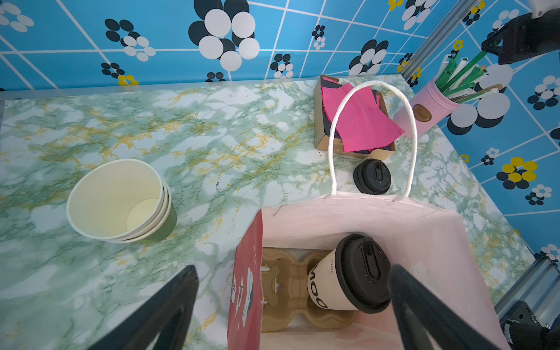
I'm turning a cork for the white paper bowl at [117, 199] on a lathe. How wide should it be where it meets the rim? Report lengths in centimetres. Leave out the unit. 7.9
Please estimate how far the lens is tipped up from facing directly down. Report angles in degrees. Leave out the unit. 27
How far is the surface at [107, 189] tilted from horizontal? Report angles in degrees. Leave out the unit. 84
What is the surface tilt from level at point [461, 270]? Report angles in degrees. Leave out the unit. 88
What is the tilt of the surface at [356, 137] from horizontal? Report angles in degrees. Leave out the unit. 4
